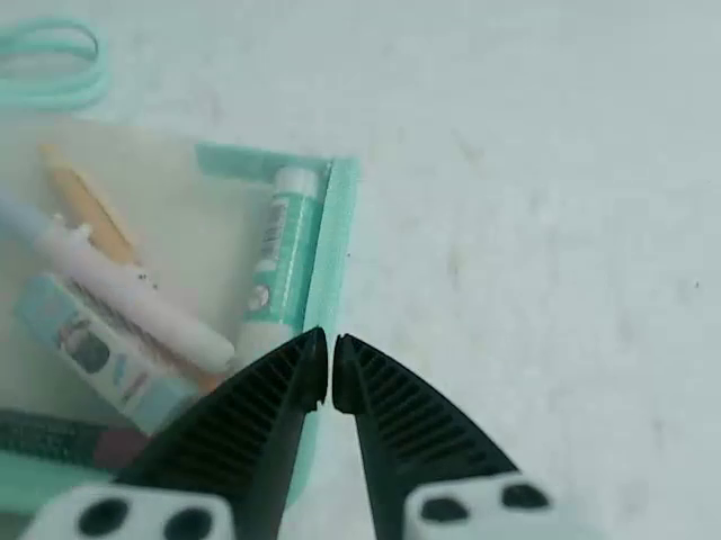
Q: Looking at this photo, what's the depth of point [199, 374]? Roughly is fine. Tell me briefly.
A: That's 156 mm.
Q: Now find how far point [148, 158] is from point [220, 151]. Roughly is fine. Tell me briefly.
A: About 35 mm apart.
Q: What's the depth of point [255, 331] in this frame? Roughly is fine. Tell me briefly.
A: Estimated at 159 mm.
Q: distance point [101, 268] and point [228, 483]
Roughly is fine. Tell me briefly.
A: Around 109 mm.
